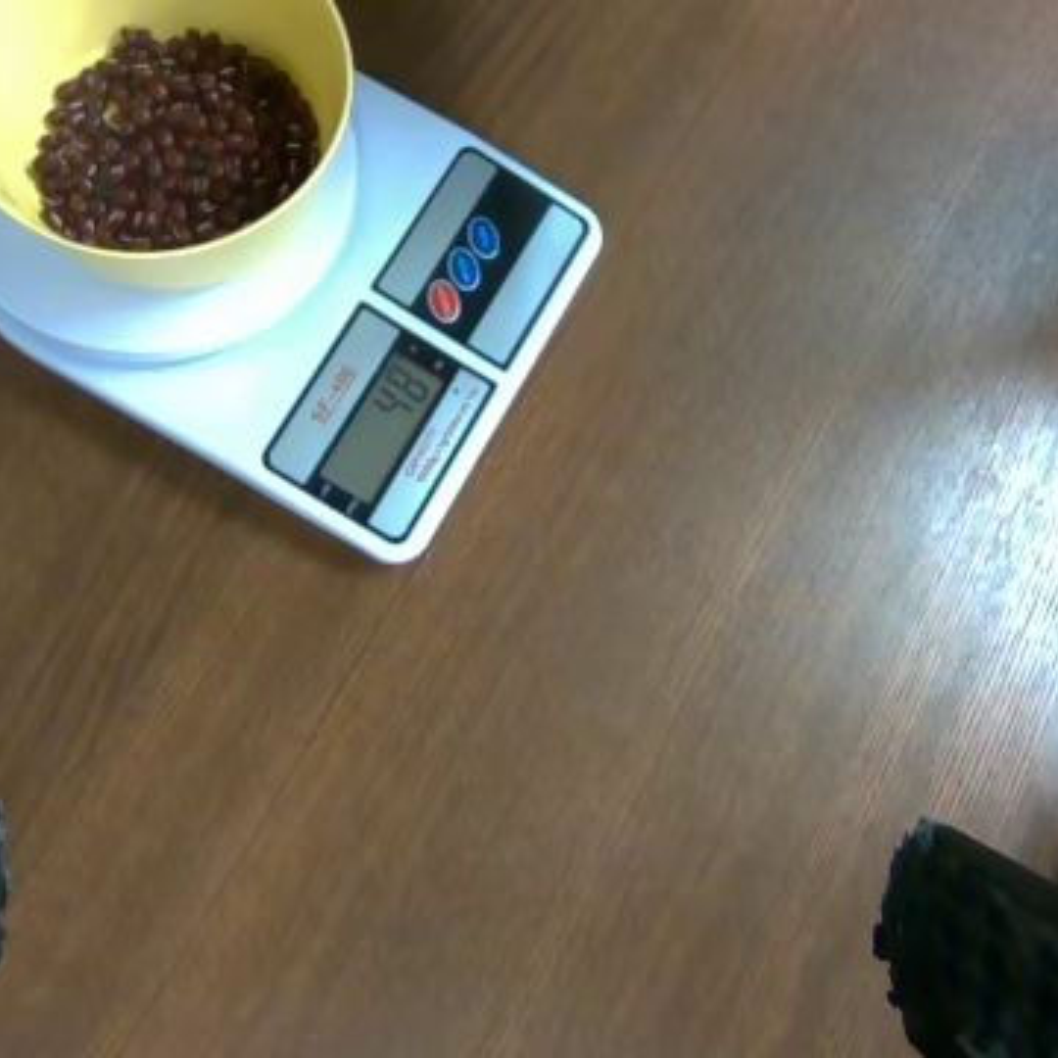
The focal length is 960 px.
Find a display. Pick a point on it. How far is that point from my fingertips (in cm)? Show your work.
Where the fingertips would meet: pixel (450, 869), depth ~ 9.5 cm
Display: pixel (395, 407), depth ~ 33.0 cm
Ahead = object depth - fingertip depth = 33.0 - 9.5 = 23.5 cm
Right of the fingertips ~ -2.1 cm
Down from the fingertips ~ -7.7 cm
Straight-line distance = sqrt(ahead**2 + right**2 + down**2) = sqrt(23.5**2 + (-2.1)**2 + (-7.7)**2) = 24.8 cm
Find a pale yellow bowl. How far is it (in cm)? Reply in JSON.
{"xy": [19, 42], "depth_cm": 29.6}
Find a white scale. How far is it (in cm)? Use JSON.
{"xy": [330, 371], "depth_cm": 32.7}
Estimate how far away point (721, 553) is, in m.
0.347
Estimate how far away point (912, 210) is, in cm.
38.3
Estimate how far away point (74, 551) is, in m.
0.331
